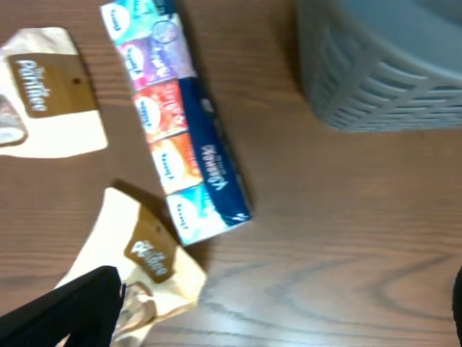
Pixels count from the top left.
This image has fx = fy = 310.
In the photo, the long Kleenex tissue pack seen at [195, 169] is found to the left of the gripper.
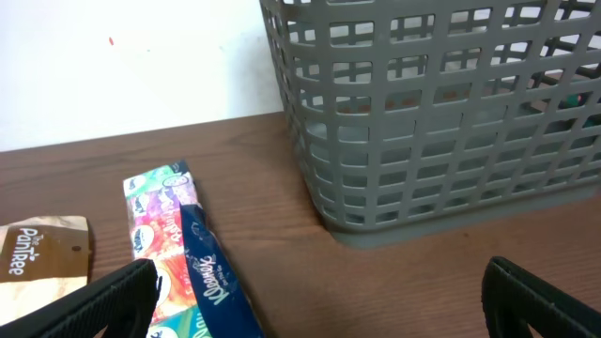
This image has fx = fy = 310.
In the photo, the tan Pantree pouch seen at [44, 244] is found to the left of the gripper.
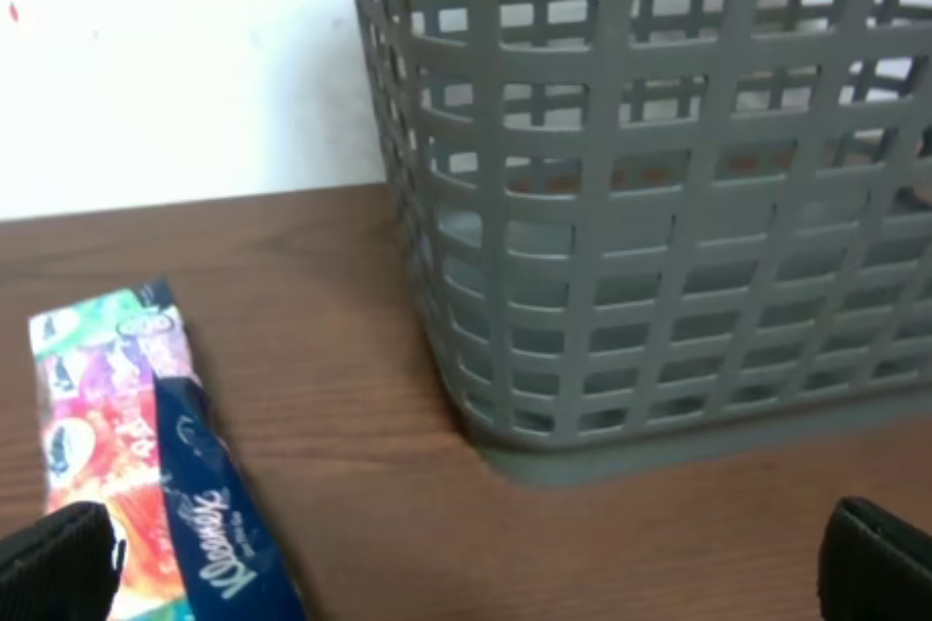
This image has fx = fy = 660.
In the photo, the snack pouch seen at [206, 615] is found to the left of the gripper.
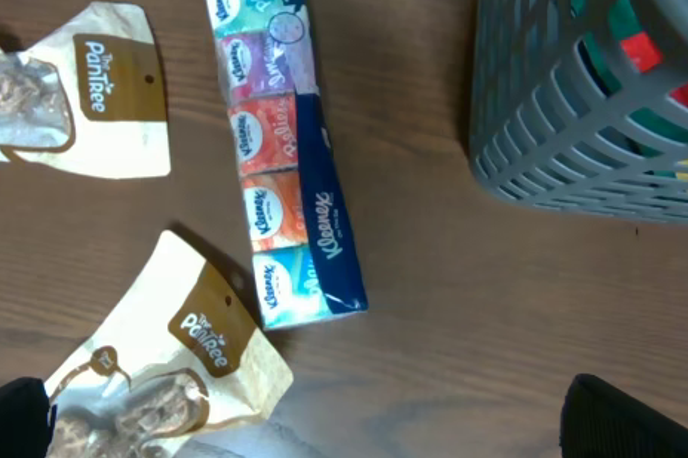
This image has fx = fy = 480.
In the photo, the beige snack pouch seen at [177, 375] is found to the left of the gripper.
